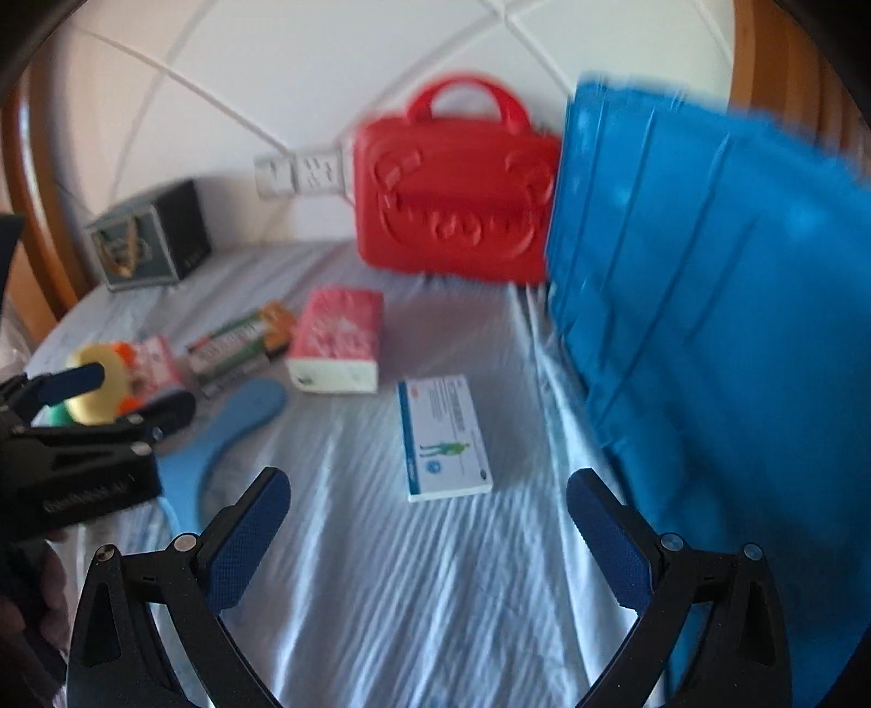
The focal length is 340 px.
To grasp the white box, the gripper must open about sixty-seven millimetres.
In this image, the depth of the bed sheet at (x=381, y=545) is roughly two hundred thirty millimetres.
